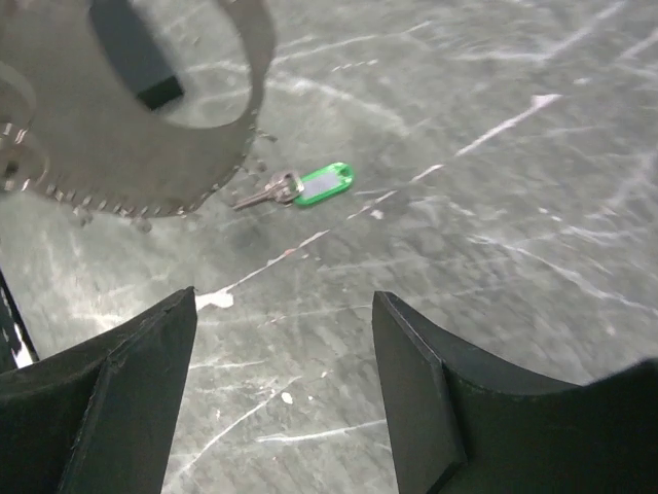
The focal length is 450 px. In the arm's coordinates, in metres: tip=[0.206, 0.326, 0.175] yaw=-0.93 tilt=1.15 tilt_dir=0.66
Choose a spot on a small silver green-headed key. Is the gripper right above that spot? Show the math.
Small silver green-headed key: at (328, 180)
Where the gripper would land: (302, 338)
Offset right in the image: about 0.020 m
Offset up in the image: about 0.114 m
Image right, in the arm's axes = (cos(yaw), sin(yaw)) = (cos(-0.93), sin(-0.93)) = (0.598, -0.802)
Image up, in the arm's axes = (-sin(yaw), cos(yaw)) = (0.802, 0.598)
Move = offset right * image right + offset up * image up = 0.020 * (0.598, -0.802) + 0.114 * (0.802, 0.598) = (0.103, 0.052) m
Goal = tip + move = (0.206, 0.326) + (0.103, 0.052) = (0.309, 0.378) m
Distance to move = sqrt(0.103^2 + 0.052^2) = 0.115 m
Lined up (within 0.02 m)? 0.115 >= 0.02, so no
